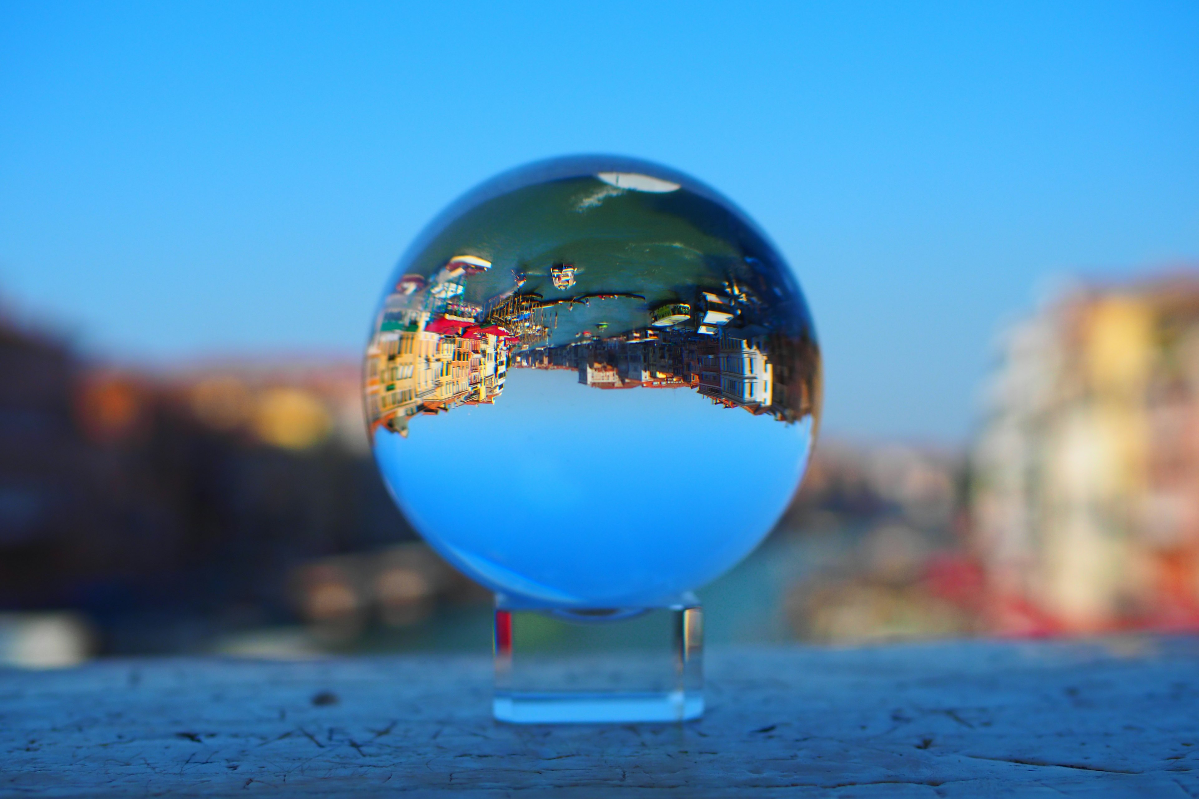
Query: Grasp planning: width of the crystal ball? Tell me briefly.
Result: 7.7 cm wide.
